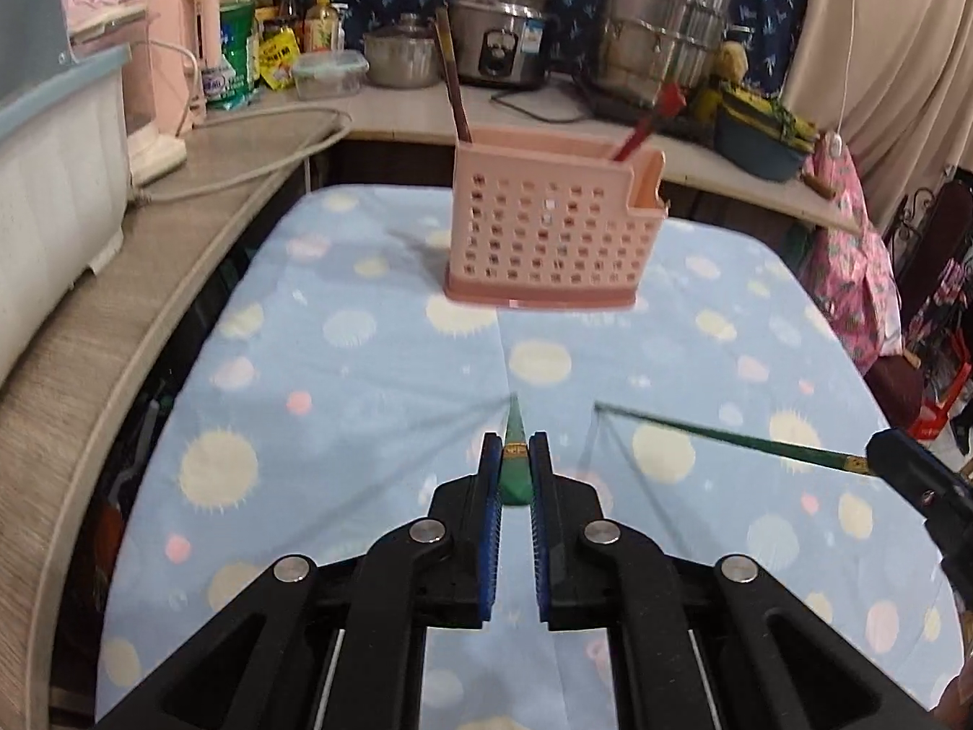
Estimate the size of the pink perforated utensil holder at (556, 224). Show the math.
True size: about 15.7 cm
Edges: (551, 307), (564, 134)
Size in the image = sqrt((564 - 551)^2 + (307 - 134)^2) = 173 px
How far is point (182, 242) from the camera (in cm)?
30.0
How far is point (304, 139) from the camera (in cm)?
47.7
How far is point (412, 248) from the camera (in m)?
0.44
